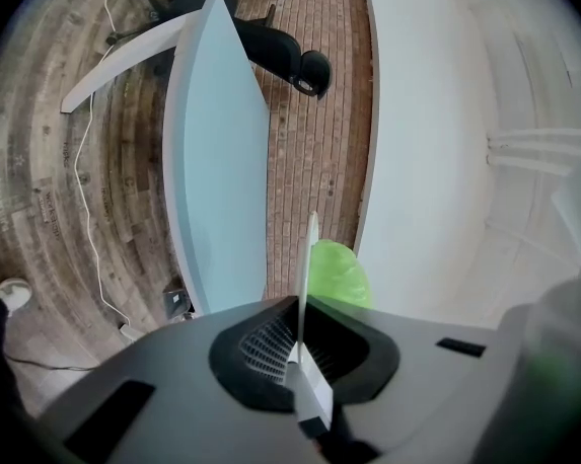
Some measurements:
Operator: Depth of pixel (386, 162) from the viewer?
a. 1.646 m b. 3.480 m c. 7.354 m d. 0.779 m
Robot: d
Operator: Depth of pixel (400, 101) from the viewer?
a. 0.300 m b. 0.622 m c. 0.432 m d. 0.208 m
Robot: b
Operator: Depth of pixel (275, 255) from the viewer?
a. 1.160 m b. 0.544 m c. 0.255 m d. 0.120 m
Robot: a
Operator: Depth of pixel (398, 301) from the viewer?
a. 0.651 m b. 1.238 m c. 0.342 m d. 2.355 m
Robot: b
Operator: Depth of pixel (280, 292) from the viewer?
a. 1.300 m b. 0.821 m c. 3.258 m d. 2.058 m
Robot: a
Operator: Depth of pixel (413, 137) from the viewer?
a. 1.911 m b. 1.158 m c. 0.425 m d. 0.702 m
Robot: d
